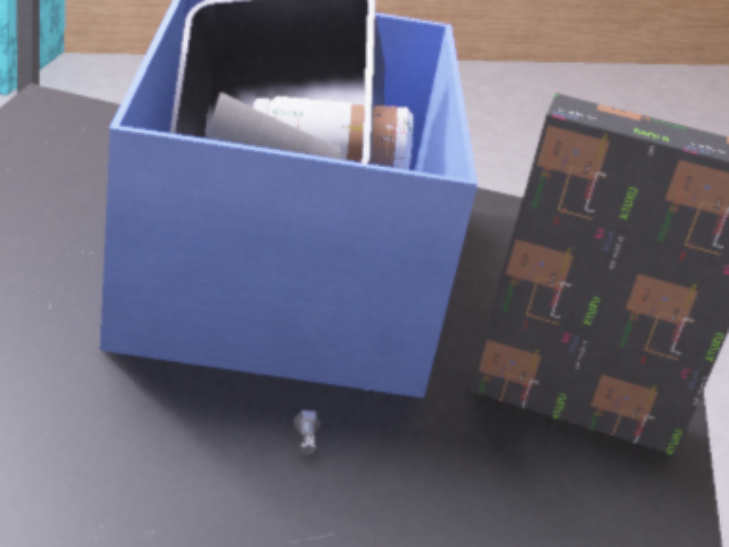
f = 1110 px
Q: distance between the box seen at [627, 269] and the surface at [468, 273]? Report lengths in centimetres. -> Close to 31.1 cm.
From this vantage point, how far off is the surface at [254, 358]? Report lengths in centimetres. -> I'd estimate 100.4 cm.
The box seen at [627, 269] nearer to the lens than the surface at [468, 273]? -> Yes
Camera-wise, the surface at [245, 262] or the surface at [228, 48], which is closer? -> the surface at [245, 262]
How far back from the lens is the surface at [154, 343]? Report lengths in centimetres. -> Somewhere near 99.7 cm.
